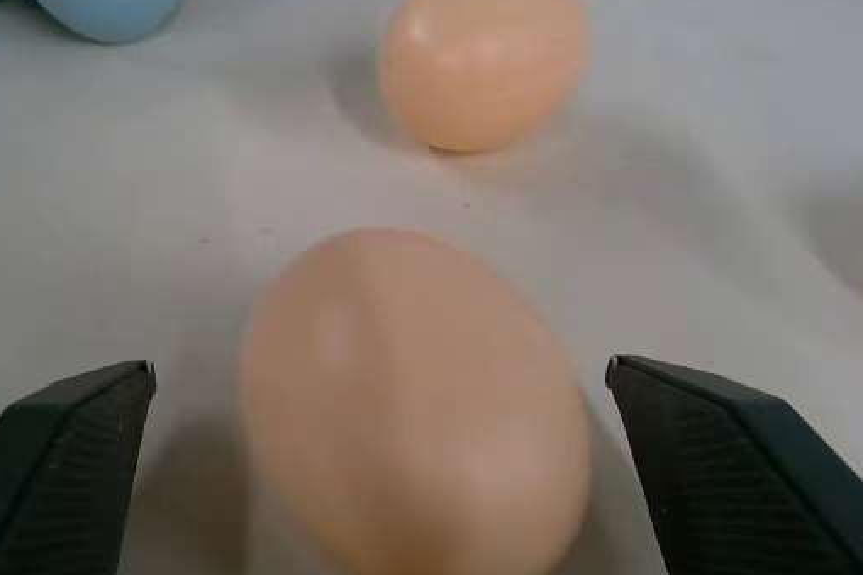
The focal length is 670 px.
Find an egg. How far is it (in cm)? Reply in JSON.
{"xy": [412, 401], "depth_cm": 7.8}
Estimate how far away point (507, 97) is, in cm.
13.6
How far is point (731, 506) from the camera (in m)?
0.071
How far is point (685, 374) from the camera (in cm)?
8.7
